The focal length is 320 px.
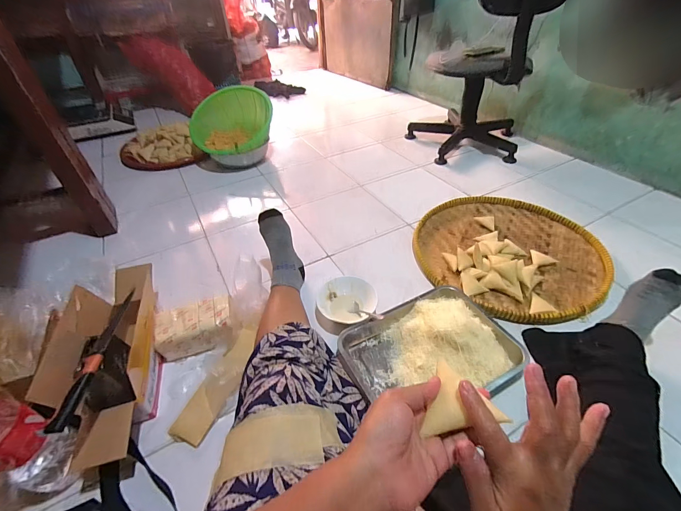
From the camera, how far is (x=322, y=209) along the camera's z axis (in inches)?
45.29

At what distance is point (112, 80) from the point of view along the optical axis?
6.061 ft

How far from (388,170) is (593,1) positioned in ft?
2.985

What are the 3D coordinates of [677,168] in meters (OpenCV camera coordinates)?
(1.200, -0.310, 1.140)

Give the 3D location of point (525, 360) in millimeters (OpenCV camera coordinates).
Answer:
(384, 218, 668)

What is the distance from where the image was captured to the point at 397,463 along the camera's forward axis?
25.4 cm

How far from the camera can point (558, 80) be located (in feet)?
4.424

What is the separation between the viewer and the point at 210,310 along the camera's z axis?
0.731 metres

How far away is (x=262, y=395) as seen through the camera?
51.3 cm

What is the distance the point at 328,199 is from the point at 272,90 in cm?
129.1

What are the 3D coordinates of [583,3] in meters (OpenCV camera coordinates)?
(0.881, -0.912, 1.161)

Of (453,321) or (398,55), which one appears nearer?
(453,321)

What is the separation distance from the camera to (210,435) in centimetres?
61.1

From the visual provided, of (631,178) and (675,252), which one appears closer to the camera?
(675,252)

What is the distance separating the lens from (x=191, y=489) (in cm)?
56.1

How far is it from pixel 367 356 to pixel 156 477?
17.44 inches

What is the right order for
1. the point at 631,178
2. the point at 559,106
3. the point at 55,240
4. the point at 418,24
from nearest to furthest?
the point at 55,240, the point at 631,178, the point at 559,106, the point at 418,24

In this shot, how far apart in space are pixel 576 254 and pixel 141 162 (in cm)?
167.3

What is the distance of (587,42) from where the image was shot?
120.7cm

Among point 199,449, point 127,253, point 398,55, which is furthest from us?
point 398,55

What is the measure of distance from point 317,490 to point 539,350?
2.364ft

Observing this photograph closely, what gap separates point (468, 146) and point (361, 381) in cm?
123.9
